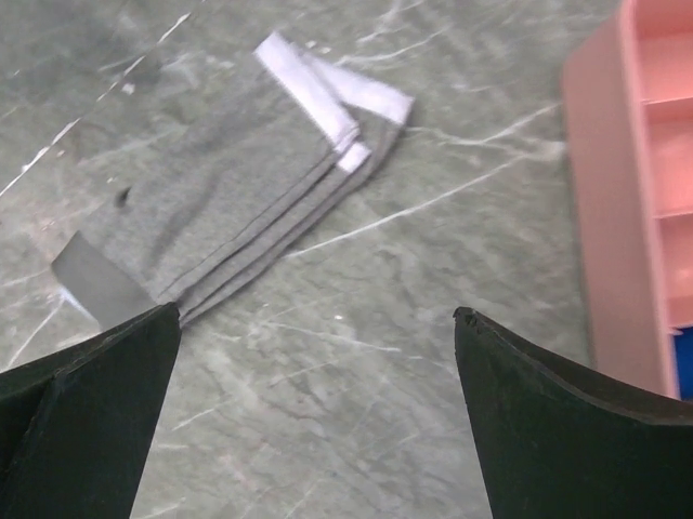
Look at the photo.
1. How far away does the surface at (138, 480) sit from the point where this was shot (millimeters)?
119 mm
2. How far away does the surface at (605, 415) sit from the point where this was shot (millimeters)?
68 mm
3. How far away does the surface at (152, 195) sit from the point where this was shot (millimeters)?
282 mm
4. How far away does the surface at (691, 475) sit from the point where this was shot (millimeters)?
54 mm
